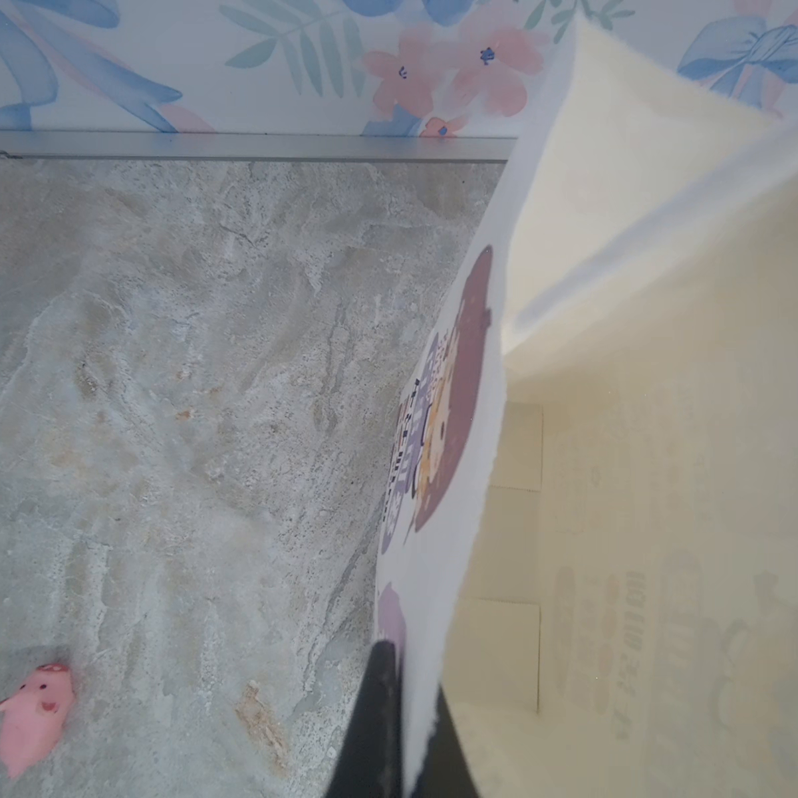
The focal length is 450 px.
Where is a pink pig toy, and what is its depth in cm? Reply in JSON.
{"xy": [38, 707], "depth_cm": 25.5}
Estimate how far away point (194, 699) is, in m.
0.287
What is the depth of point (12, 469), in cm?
30.2
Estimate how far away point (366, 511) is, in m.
0.325
